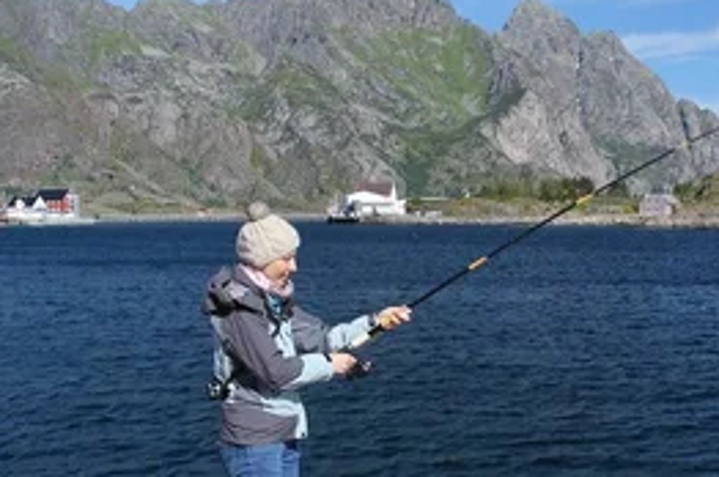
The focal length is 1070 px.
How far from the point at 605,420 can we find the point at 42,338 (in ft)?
103

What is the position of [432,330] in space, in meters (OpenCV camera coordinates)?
(3.43, 4.32, 49.95)

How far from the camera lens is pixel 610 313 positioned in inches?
2260

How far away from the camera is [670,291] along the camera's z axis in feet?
235

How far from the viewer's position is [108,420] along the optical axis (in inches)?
1230

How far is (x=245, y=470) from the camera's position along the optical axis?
7.76 m

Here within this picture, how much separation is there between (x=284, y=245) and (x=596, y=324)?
4615 centimetres

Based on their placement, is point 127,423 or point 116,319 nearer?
point 127,423

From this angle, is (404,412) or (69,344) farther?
(69,344)

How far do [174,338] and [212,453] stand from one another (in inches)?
951

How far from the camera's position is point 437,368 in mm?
38568

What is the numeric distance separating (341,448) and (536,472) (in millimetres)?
5656

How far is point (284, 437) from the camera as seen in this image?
25.6ft

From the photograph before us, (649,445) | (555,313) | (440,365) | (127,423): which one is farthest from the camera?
(555,313)

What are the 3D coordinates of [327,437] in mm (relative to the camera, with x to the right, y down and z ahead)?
(-798, 5227, 28227)

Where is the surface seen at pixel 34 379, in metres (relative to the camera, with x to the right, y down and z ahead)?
(-11.48, 5.05, 39.26)

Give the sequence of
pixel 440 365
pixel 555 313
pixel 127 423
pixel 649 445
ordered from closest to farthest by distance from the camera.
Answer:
pixel 649 445, pixel 127 423, pixel 440 365, pixel 555 313

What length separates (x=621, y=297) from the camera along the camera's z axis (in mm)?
67727

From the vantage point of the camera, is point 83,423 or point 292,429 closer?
point 292,429

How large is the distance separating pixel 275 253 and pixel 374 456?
1897 cm

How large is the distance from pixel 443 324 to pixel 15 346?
19.5 metres

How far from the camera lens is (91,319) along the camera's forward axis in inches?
2337

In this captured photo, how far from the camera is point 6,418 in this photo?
3238cm
